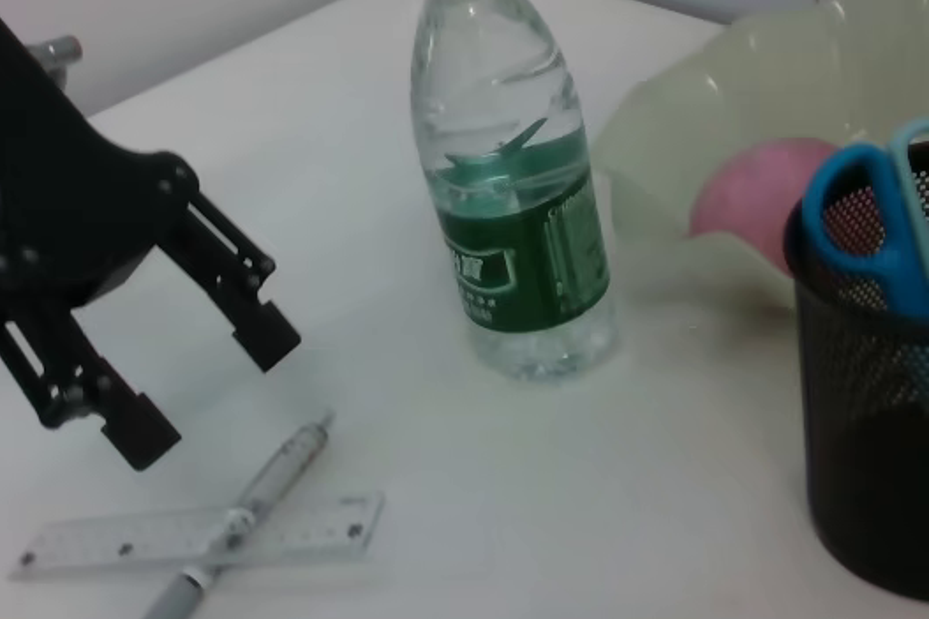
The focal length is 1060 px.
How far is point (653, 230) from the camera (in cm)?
41.7
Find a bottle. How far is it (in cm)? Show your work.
Location: (515, 240)
Opposite edges: (424, 171), (585, 139)
Span in the image = sqrt((585 - 424)^2 + (171 - 139)^2) = 164 px
Real span: about 5.8 cm
Distance = focal length * real span / span in the image = 1060 * 5.8 / 164 = 37.5 cm
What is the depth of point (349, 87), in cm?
73.6
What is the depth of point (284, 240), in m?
0.591
